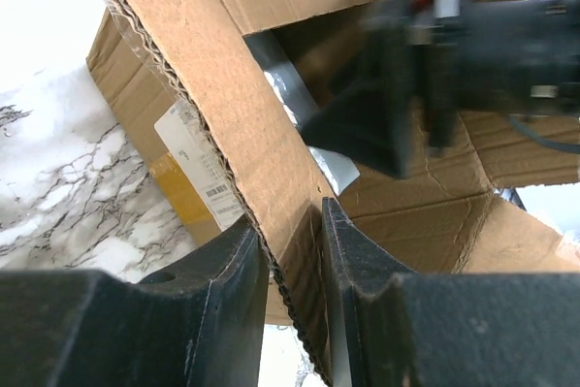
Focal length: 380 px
Relative to my fingers, the white printed label located at x=177, y=127 is on my left.
